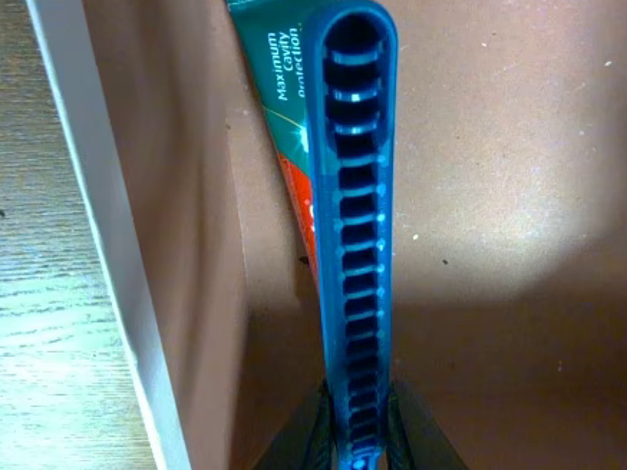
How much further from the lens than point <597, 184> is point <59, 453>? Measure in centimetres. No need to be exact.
8 cm
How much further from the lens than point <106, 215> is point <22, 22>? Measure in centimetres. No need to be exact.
7 cm
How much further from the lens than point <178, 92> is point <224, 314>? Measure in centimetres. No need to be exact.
4 cm
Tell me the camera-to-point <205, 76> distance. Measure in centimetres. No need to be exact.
15 cm
